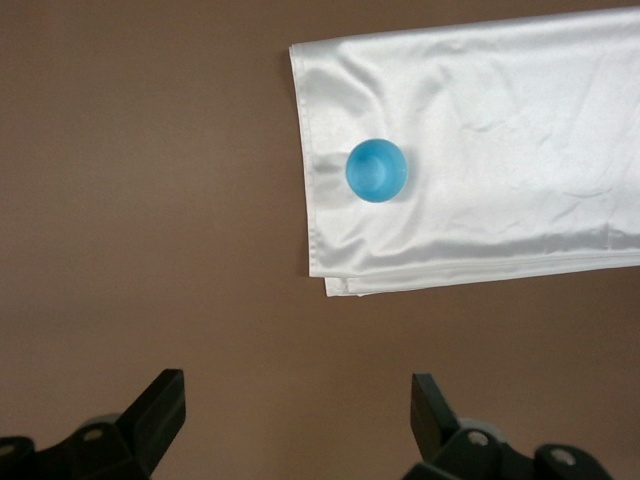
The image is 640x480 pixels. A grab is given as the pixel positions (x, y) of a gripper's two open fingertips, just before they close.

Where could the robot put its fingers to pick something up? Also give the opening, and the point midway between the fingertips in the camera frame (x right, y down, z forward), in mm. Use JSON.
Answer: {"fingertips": [[369, 134], [378, 207]], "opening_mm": 90, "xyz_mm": [63, -91, 482]}

